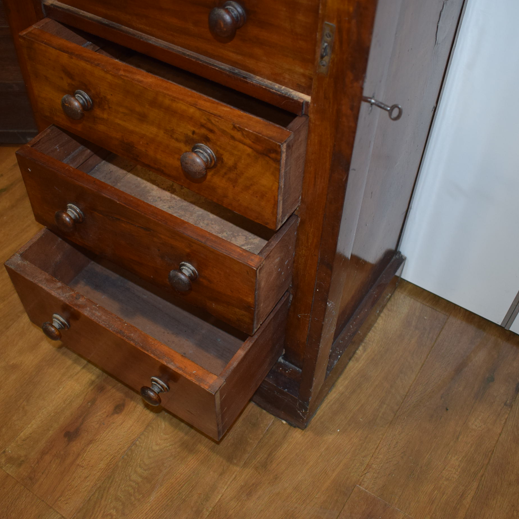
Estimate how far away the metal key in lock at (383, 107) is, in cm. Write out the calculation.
Opposite edges: (363, 96), (398, 119)
Actual size ≈ 5.3 cm
Apparent size = sqrt((398 - 363)^2 + (119 - 96)^2) = 42 px
Focal length ≈ 650 px
Depth = focal length * actual size / apparent size = 650 * 5.3 / 42 = 82.0 cm
